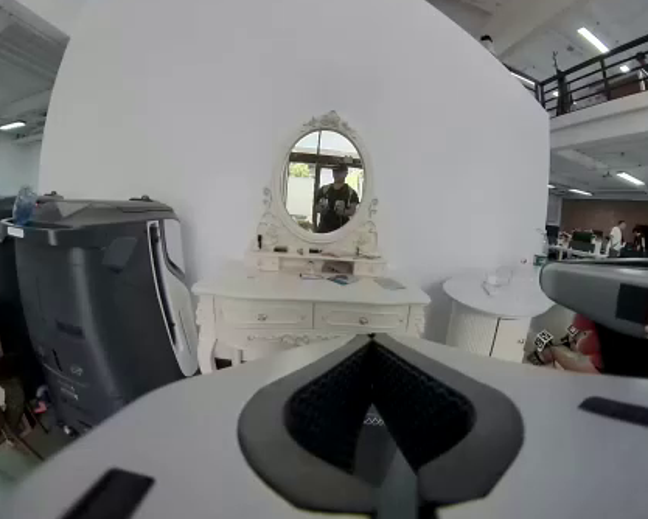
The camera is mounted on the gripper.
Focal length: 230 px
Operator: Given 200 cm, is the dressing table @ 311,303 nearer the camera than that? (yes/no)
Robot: yes
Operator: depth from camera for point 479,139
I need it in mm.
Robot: approx. 1134 mm
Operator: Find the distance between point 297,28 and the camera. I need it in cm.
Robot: approx. 96.6 cm
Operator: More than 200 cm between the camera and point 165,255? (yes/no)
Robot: no
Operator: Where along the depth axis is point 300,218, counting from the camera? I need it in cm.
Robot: approx. 124.5 cm
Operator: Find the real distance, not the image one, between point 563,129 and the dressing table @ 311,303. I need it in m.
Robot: approx. 4.785 m
